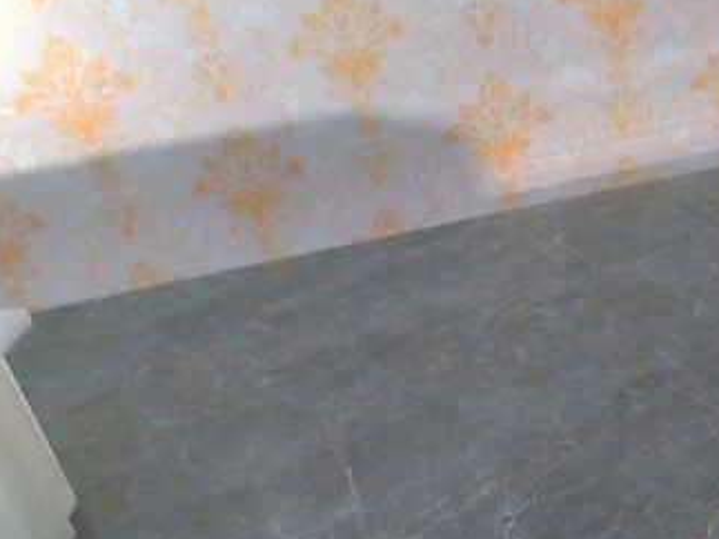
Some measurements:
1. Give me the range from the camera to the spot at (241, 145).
49.3 cm
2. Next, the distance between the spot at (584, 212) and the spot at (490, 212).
7.1 cm
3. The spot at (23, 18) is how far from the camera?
46.0 cm
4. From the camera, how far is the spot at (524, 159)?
50.4 cm
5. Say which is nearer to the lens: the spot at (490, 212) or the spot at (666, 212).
the spot at (666, 212)
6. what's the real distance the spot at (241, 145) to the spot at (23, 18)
11.8 cm
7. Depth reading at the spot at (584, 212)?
45.8 cm
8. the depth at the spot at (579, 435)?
30.0 cm
